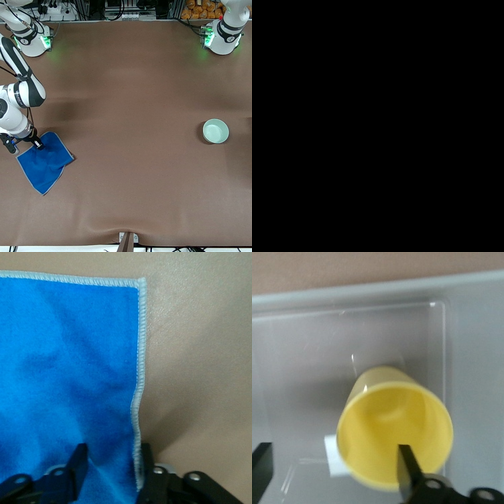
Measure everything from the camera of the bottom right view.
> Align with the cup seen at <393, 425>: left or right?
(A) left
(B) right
B
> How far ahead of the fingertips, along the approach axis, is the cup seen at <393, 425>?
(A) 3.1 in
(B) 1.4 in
A
